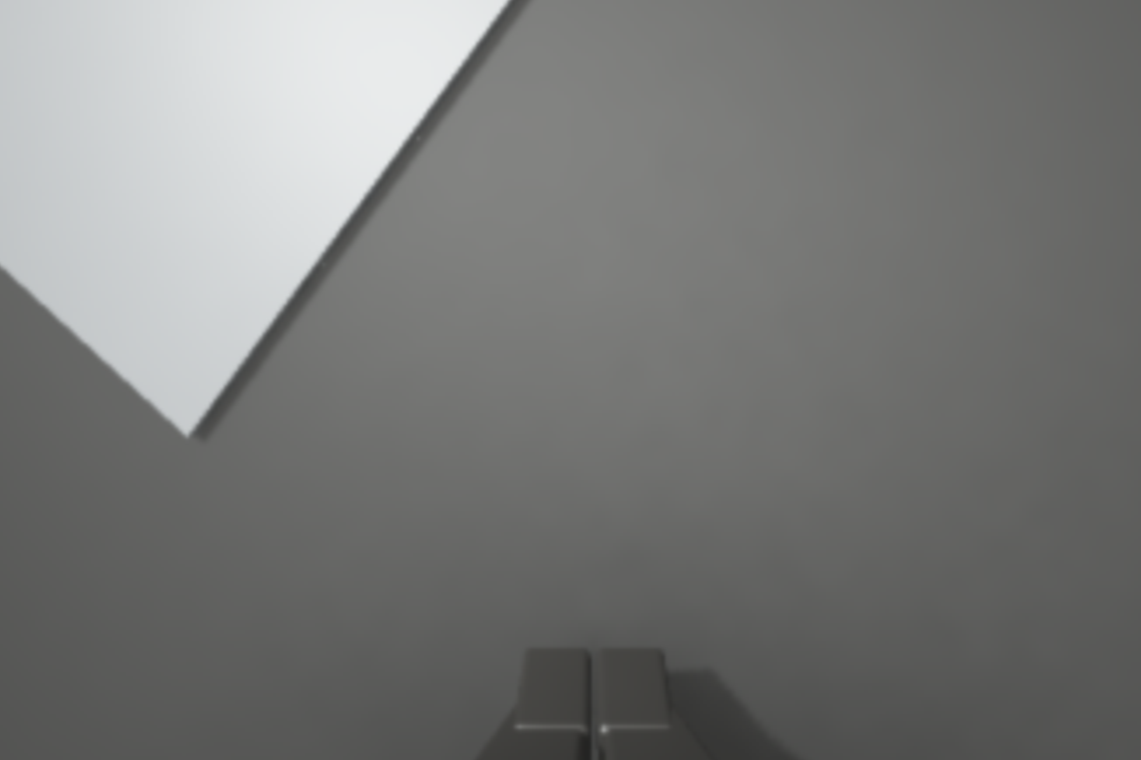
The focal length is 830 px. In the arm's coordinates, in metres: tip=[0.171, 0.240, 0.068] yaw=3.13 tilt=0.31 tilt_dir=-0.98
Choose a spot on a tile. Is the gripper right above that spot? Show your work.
Tile: pixel (180, 19)
Spot straight below the gripper: (609, 640)
Gap right in the image ≈ -0.076 m
Gap up in the image ≈ 0.107 m
Image right, in the arm's axes = (cos(yaw), sin(yaw)) = (cos(3.13), sin(3.13)) = (-1.000, 0.012)
Image up, in the arm's axes = (-sin(yaw), cos(yaw)) = (-0.012, -1.000)
Move = gap right × image right + gap up × image up = -0.076 × (-1.000, 0.012) + 0.107 × (-0.012, -1.000) = (0.075, -0.108) m
Goal = tip + move = (0.171, 0.240) + (0.075, -0.108) = (0.246, 0.132) m
Length of the move = √(0.075² + (-0.108)²) = 0.131 m
Lined up (within 0.02 m)? 0.131 ≥ 0.02, so no
